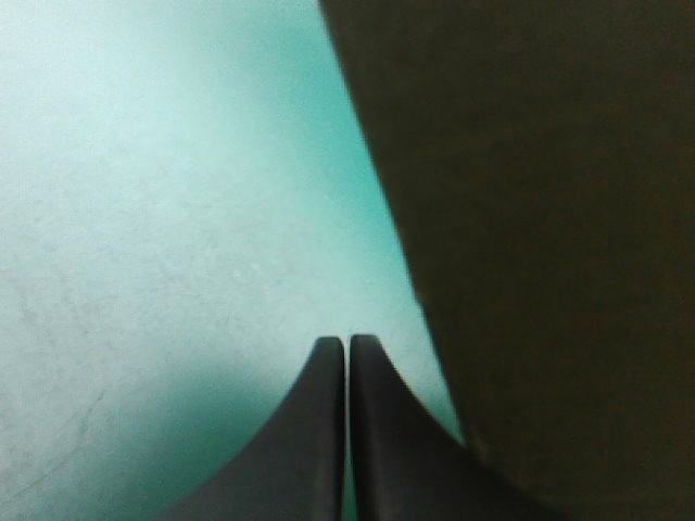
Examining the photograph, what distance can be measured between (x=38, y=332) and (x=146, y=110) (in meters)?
0.22

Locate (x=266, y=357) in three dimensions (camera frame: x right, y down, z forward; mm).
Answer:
(-59, 95, 413)

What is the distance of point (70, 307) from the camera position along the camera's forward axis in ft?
1.16

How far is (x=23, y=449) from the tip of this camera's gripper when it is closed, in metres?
0.26

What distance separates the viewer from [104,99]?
458 millimetres

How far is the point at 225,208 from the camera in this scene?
1.561ft

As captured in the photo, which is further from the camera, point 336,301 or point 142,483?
point 336,301

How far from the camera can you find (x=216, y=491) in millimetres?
65

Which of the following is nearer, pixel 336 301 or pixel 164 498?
pixel 164 498

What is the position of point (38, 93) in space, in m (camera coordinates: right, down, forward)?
(-0.240, -0.111, 0.428)

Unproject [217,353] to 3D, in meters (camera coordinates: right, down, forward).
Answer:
(-0.091, 0.087, 0.391)

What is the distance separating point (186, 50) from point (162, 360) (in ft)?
0.99

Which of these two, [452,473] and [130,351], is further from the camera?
[130,351]

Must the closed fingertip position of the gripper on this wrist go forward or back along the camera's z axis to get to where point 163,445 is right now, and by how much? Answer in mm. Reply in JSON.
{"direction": "forward", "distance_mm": 212}

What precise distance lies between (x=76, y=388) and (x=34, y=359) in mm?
30

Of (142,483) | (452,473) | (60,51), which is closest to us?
(452,473)

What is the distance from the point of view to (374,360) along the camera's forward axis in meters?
0.10

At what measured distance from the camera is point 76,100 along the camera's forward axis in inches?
17.46

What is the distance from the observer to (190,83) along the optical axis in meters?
0.51

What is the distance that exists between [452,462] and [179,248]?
1.267 ft

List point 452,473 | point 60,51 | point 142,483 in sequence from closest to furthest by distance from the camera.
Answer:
1. point 452,473
2. point 142,483
3. point 60,51

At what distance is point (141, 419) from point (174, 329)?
6.8 centimetres

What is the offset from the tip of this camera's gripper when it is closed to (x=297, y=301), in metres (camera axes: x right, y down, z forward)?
(-0.041, 0.027, 0.344)

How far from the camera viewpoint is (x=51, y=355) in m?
0.33

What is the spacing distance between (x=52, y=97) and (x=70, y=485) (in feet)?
0.97

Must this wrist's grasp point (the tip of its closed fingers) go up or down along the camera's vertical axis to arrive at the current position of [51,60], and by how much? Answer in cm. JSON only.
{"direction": "up", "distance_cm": 17.5}

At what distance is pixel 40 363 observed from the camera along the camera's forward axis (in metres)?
0.32
